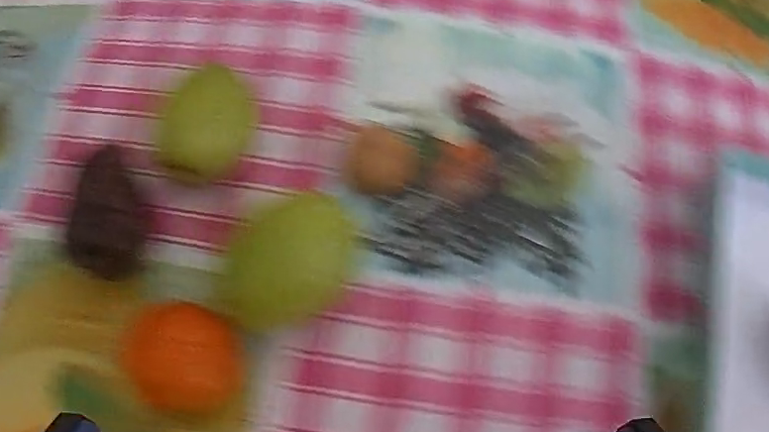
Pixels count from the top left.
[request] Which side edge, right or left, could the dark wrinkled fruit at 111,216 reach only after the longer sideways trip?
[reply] Right.
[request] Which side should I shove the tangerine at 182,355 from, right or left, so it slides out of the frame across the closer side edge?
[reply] Right.
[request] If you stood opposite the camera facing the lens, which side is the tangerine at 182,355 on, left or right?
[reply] Right.
